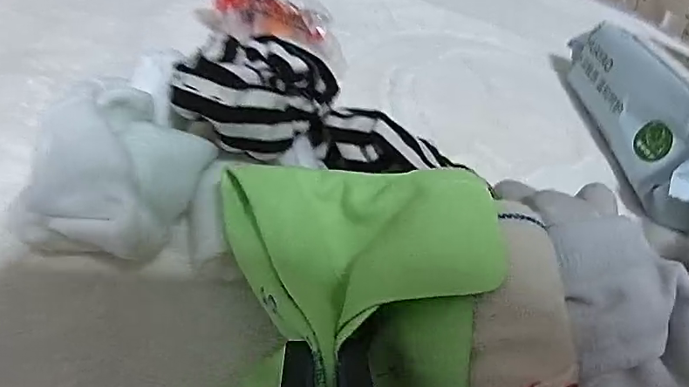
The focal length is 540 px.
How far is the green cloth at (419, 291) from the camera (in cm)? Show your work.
True span ≈ 5.5 cm
Edges: (272, 319), (505, 276)
Apparent span = sqrt((505 - 272)^2 + (319 - 276)^2) = 237 px
Distance from the camera = focal length * true span / apparent span = 540 * 5.5 / 237 = 12.5 cm
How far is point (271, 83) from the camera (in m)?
0.163
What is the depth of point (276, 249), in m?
0.132
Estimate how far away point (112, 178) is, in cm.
12.4
